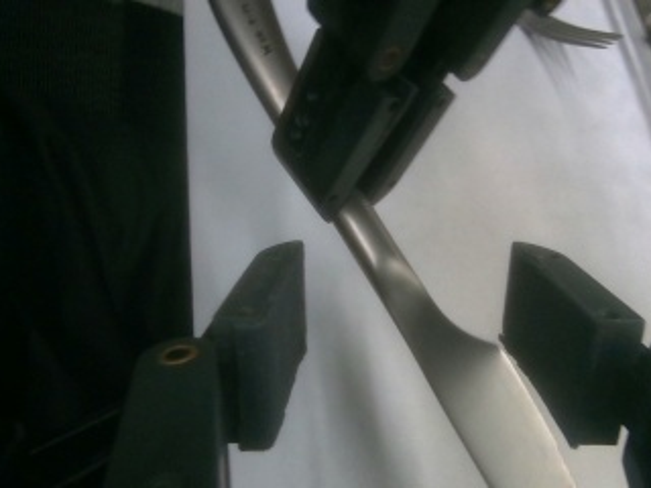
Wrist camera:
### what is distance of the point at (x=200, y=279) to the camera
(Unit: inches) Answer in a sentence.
The point at (x=200, y=279) has a depth from the camera of 6.1 inches.

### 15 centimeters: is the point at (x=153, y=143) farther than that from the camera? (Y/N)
Y

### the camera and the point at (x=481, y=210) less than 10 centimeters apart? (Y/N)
N

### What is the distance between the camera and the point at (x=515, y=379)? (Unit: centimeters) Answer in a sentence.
From the viewpoint of this photo, the point at (x=515, y=379) is 9.2 centimeters away.

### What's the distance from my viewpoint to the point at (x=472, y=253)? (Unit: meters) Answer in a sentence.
The point at (x=472, y=253) is at a depth of 0.181 meters.

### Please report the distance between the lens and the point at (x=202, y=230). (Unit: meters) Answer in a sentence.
The camera sees the point at (x=202, y=230) at a depth of 0.159 meters.

